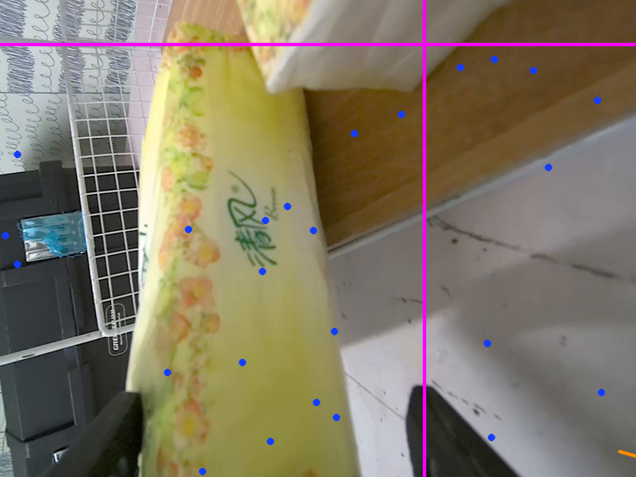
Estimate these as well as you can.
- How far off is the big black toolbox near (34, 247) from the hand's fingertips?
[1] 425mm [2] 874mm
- [1]
